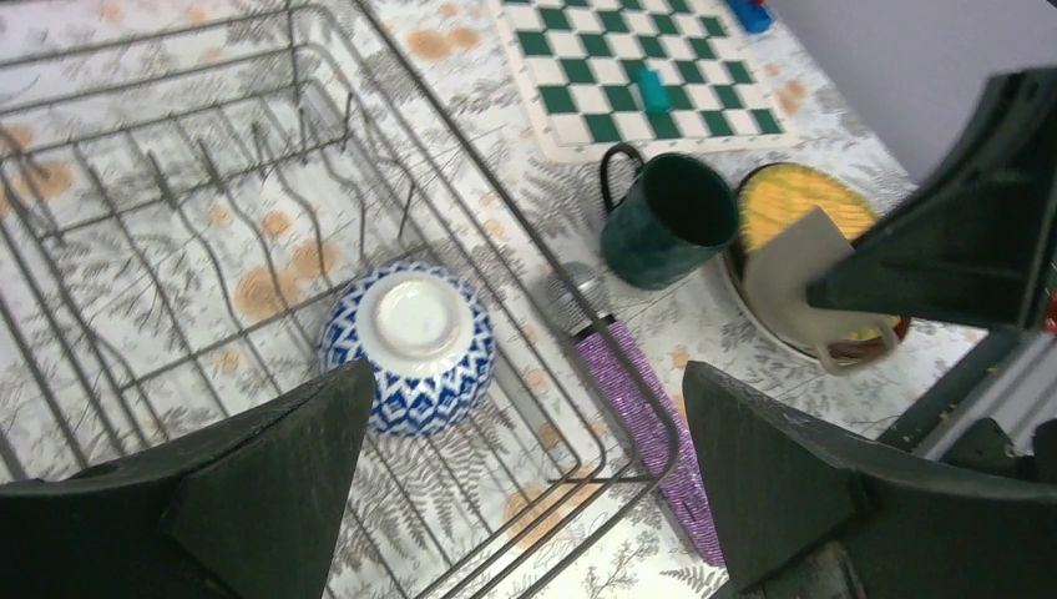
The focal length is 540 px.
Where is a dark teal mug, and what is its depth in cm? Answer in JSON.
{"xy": [688, 205], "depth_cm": 46.1}
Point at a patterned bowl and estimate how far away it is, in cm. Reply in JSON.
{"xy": [409, 321], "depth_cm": 31.0}
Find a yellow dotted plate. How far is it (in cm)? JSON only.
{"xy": [787, 187], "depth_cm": 50.6}
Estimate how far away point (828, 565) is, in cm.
7.6
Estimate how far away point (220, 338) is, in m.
0.348
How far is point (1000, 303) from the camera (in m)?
0.219
